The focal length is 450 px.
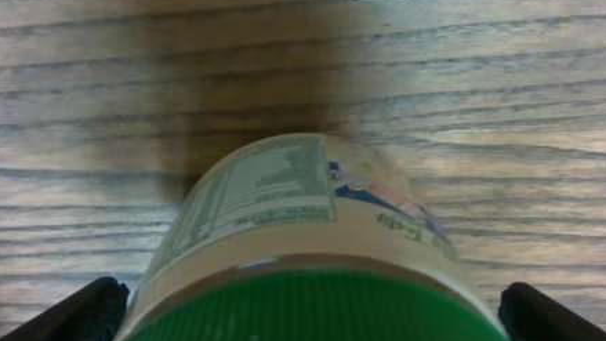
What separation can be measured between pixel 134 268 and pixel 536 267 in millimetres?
116

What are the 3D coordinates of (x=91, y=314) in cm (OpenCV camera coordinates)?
(-3.9, 2.6, 8.6)

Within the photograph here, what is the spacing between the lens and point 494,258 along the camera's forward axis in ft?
0.428

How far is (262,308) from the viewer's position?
2.30 inches

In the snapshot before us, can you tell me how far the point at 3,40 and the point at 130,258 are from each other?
63mm

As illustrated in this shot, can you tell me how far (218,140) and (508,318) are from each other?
7.7 cm

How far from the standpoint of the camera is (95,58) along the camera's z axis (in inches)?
4.18

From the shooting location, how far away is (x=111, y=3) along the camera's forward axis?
102 millimetres

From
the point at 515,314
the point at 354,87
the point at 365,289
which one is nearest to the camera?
the point at 365,289

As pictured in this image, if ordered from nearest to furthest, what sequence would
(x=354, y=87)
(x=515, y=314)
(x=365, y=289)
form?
(x=365, y=289), (x=515, y=314), (x=354, y=87)

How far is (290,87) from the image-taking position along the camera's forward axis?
4.34 inches

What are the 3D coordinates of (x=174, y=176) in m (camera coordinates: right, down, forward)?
(-0.033, 0.001, 0.118)

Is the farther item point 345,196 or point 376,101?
point 376,101

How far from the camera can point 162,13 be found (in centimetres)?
10.3

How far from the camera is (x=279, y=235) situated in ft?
0.228

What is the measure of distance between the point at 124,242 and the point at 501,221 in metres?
0.105

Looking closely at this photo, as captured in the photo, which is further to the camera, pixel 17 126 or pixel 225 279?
pixel 17 126

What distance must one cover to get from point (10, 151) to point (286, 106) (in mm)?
70

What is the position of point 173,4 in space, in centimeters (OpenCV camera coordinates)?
(-3.0, -3.8, 10.2)

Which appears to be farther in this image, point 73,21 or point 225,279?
point 73,21

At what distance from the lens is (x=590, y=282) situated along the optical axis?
135 millimetres

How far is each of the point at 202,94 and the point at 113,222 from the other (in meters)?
0.043

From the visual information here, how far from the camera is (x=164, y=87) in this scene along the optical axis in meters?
0.109
